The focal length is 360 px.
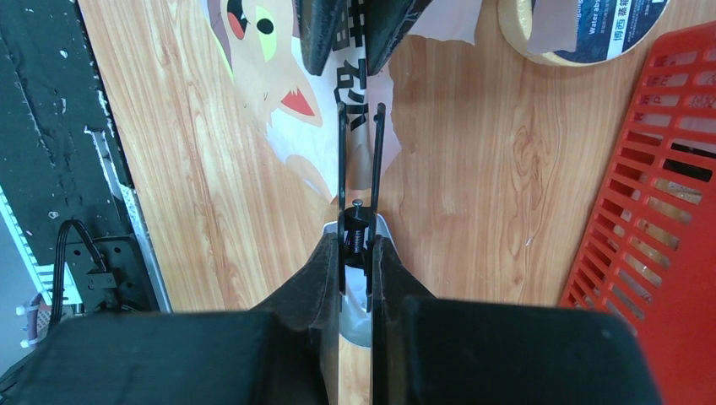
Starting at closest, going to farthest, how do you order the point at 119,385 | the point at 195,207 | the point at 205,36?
the point at 119,385
the point at 205,36
the point at 195,207

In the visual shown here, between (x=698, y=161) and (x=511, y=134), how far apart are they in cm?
12.6

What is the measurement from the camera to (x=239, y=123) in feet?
1.04

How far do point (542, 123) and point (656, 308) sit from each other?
164mm

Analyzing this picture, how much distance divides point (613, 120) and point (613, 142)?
2.0cm

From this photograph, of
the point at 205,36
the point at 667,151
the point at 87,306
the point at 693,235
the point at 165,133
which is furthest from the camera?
the point at 87,306

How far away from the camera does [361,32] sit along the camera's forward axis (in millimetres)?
133

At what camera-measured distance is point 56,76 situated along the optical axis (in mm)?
300

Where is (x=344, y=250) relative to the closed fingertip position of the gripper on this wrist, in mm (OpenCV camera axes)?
(2, 1, -13)

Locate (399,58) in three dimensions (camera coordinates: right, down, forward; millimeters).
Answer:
(37, -117, 298)

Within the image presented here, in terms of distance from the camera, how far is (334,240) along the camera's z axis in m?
0.13

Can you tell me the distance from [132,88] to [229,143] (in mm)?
90

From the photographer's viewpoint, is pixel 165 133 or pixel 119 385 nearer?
pixel 119 385

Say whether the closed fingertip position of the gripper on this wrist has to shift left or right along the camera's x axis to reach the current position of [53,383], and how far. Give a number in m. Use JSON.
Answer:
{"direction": "left", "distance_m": 0.019}

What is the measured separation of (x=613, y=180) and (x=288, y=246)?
0.30 metres

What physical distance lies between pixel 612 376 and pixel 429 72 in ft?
0.99

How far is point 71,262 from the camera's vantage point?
35.5 centimetres

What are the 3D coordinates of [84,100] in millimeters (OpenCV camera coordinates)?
(-231, -86, 307)

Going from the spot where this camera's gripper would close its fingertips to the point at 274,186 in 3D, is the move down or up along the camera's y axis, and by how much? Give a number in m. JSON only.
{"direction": "up", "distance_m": 0.031}

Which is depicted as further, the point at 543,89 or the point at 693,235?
the point at 543,89

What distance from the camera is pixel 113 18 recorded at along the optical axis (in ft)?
0.94

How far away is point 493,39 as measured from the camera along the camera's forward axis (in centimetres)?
29.3

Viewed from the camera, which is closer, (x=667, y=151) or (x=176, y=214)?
(x=667, y=151)

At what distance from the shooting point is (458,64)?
30.0 centimetres

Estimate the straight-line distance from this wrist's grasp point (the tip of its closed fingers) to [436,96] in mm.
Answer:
207

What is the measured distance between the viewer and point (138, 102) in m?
0.31

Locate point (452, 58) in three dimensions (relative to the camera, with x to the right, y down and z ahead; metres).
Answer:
(0.082, -0.117, 0.298)
